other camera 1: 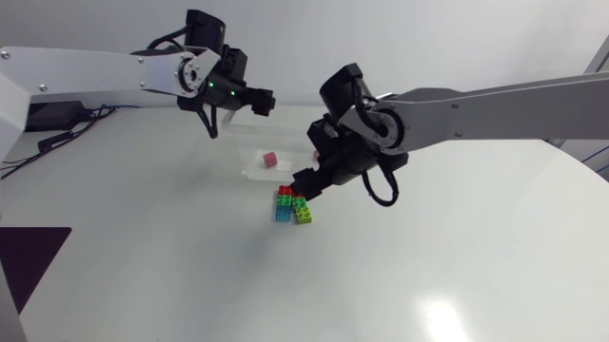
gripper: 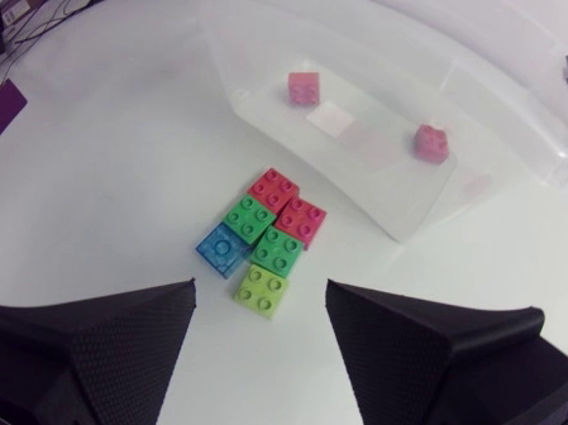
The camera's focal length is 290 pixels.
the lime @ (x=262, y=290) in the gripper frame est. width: 1.2 inches
